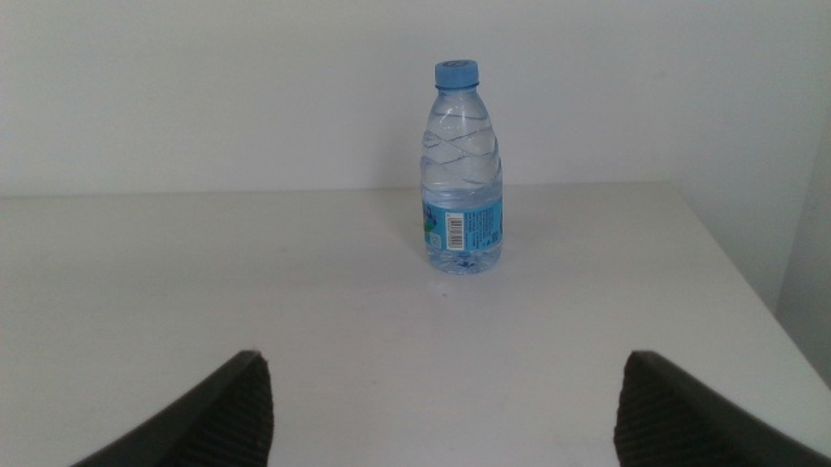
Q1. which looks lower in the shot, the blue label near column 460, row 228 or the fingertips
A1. the fingertips

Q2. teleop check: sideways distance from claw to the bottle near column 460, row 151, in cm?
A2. right by 2.6 centimetres

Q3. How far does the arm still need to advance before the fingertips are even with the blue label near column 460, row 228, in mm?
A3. 339 millimetres

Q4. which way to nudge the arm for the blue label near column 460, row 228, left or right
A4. right

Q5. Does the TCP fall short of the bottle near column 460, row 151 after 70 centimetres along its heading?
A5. no

